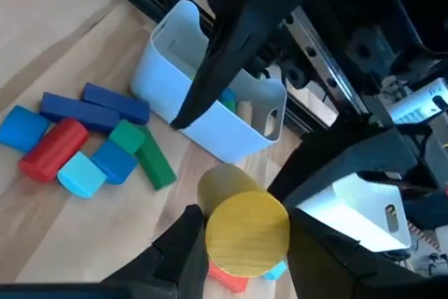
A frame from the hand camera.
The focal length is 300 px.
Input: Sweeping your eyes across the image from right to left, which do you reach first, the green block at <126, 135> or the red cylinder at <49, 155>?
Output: the green block
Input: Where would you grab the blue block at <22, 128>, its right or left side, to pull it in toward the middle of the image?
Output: right
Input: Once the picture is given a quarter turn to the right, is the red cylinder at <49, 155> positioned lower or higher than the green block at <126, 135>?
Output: higher
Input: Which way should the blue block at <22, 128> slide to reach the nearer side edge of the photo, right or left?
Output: left
